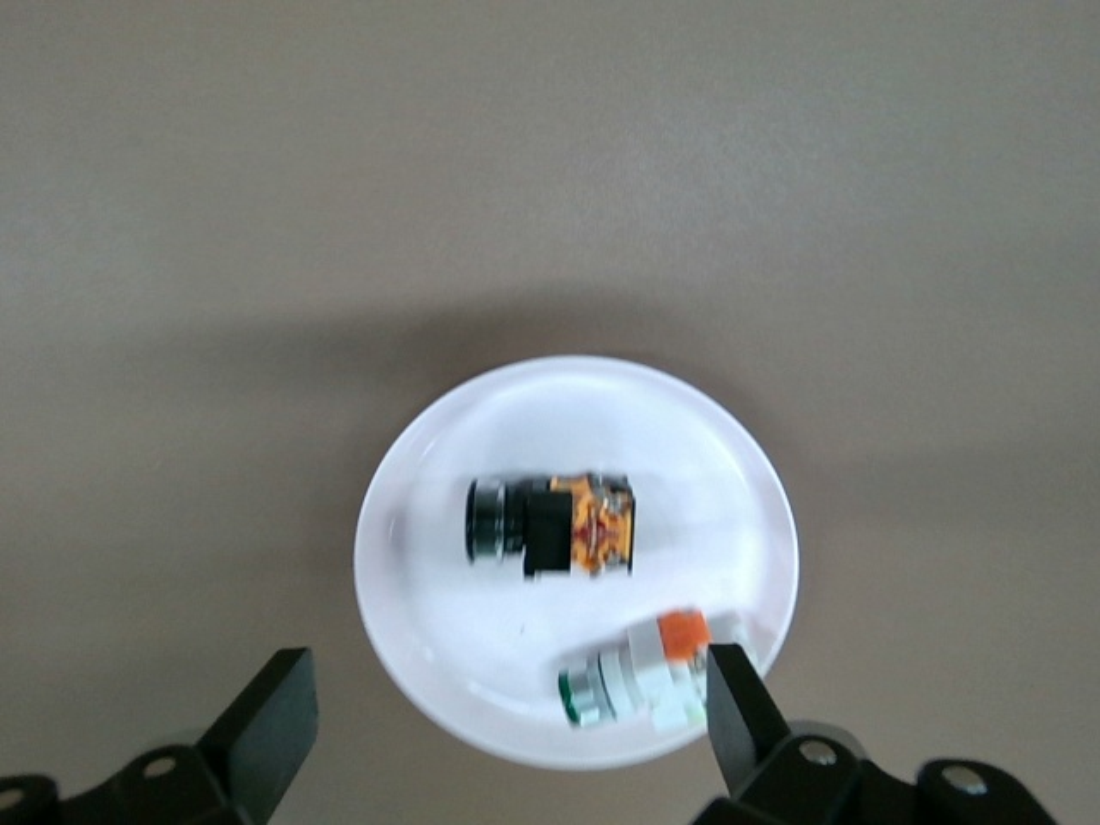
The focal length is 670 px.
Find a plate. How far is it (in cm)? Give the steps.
Location: (475, 640)
Edges: (421, 710), (726, 412)
Size in the image = √((726 - 421)² + (710 - 412)²) = 426 px
Real size ≈ 18.7 cm
Depth = focal length · real size / size in the image = 670 · 18.7 / 426 = 29.4 cm
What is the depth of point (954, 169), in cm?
25.5
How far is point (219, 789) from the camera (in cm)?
9.8
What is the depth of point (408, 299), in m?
0.27
